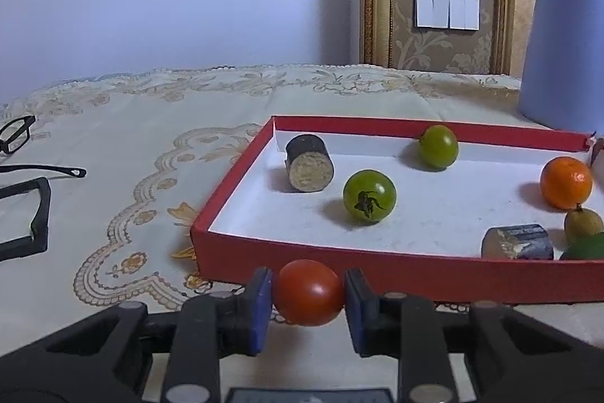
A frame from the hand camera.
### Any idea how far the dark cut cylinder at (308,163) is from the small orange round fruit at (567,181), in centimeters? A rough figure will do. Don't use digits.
twenty centimetres

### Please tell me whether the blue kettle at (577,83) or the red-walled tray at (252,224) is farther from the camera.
the blue kettle

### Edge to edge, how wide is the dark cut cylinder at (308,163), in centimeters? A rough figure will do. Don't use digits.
three centimetres

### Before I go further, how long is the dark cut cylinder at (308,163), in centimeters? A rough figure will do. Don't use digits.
five centimetres

